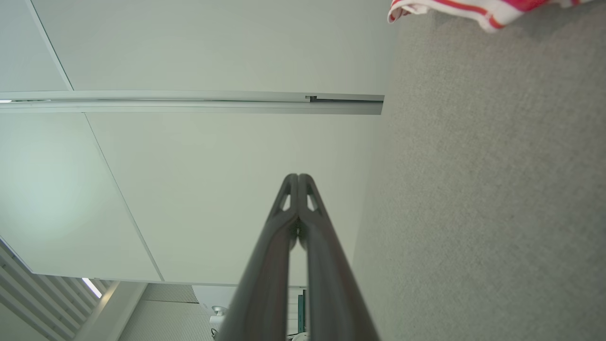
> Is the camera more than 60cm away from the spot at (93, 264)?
Yep
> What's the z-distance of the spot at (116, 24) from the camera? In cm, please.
61.8cm
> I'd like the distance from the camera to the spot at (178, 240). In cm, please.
110.4cm
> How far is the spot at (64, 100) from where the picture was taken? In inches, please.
29.5in
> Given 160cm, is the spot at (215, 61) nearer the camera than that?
Yep
